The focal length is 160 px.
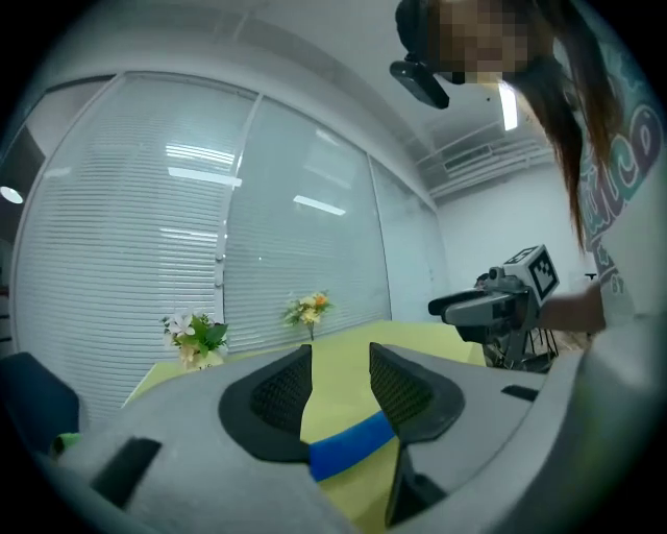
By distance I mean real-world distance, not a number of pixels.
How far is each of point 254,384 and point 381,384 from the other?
0.265 feet

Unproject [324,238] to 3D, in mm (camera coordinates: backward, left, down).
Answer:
(-867, 75, -157)

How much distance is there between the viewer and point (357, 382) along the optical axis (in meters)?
0.330

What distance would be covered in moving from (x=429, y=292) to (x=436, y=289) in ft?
0.880

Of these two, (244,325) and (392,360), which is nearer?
(392,360)

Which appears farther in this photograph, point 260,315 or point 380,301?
point 380,301

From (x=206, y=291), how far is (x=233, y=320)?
15.0 cm

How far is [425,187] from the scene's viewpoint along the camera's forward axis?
8.468 ft

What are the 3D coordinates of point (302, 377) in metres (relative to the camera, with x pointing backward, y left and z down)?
(-0.095, 0.025, 0.077)

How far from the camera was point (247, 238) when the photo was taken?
60.4cm

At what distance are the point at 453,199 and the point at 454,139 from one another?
1135 mm

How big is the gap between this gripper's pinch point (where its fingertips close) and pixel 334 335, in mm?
727

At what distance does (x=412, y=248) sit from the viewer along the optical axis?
1615 millimetres

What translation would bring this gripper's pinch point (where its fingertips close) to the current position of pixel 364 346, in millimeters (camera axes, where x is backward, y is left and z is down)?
(-466, -95, 263)

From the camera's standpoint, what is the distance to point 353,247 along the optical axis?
3.300ft

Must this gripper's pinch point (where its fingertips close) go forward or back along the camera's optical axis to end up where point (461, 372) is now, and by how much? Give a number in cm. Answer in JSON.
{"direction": "back", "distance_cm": 5.6}

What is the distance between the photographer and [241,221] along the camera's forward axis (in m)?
0.594

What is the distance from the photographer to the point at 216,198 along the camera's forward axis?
0.535 metres

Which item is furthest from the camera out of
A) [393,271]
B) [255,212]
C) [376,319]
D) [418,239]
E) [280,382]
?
[418,239]

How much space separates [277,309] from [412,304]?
125.2 cm

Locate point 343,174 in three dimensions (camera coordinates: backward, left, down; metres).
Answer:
(-1.076, -0.040, -0.685)

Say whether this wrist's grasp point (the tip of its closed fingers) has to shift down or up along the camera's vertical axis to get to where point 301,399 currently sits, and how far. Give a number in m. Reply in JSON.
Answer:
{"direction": "down", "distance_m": 0.042}

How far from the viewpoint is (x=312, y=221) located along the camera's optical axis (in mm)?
832

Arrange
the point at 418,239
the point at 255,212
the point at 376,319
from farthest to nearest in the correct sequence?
the point at 418,239
the point at 376,319
the point at 255,212

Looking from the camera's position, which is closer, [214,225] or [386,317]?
[214,225]

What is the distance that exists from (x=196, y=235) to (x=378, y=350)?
70.6cm

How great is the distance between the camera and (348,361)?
457 millimetres
